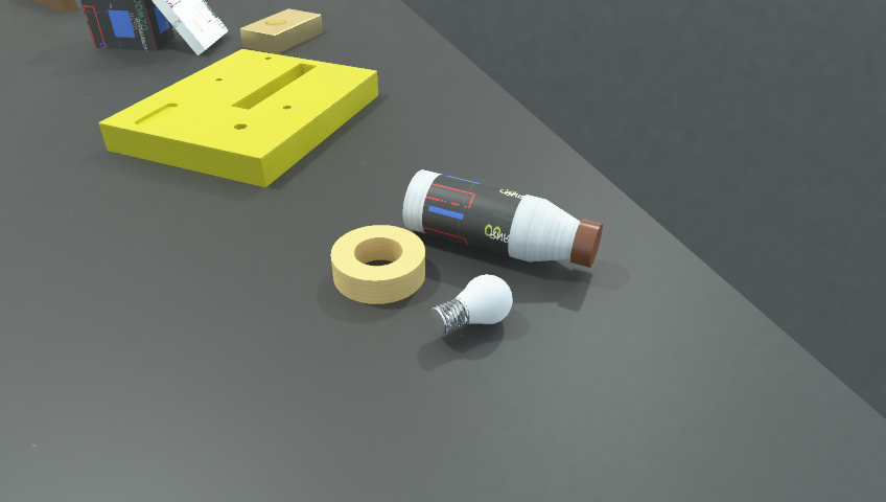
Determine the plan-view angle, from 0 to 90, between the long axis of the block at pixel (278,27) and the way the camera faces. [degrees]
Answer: About 26°
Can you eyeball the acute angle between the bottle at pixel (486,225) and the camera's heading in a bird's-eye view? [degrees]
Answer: About 66°
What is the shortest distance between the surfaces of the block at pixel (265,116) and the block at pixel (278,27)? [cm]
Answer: About 6 centimetres
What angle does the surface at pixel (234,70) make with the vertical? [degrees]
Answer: About 90°
